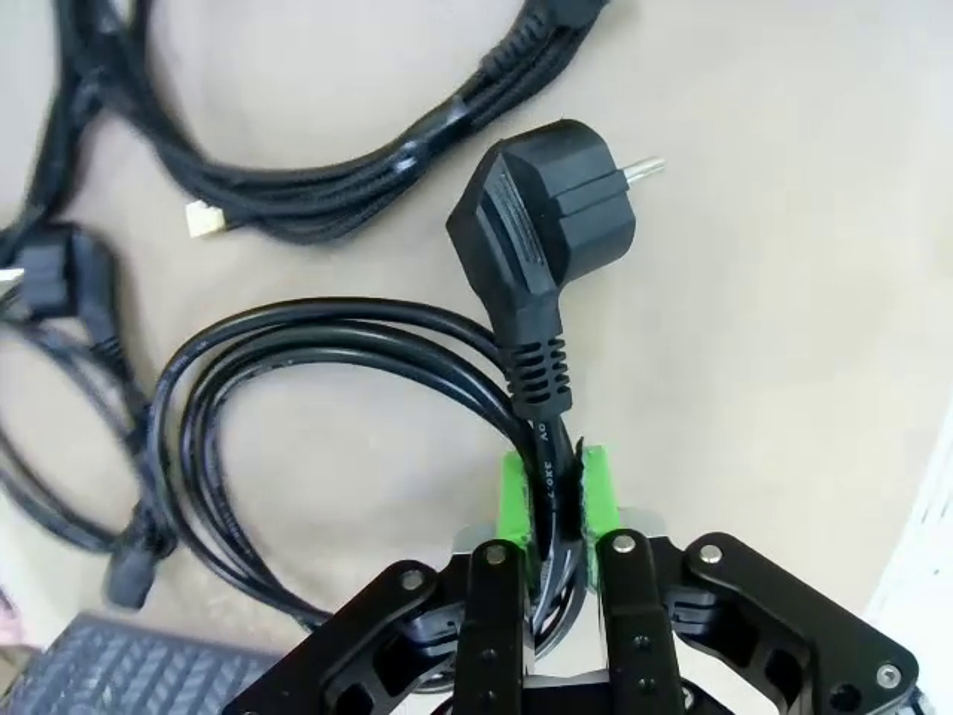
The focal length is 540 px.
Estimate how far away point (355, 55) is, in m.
0.144
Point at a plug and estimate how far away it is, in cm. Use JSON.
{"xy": [544, 215], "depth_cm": 11.4}
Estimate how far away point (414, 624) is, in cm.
9.3
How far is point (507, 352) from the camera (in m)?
0.132
